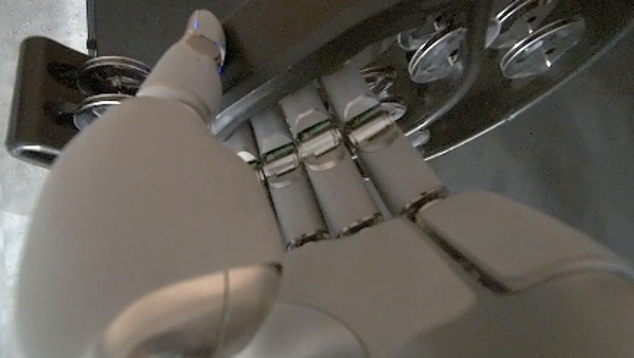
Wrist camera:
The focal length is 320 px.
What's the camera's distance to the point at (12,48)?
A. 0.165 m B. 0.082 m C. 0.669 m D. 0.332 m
C
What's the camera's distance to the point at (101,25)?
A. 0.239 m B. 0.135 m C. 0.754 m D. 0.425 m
C
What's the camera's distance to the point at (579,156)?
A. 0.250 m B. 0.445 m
B
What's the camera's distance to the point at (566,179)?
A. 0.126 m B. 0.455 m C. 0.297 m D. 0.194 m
B
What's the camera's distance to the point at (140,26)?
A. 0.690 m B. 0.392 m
A
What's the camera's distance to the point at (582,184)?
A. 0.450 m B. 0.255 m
A
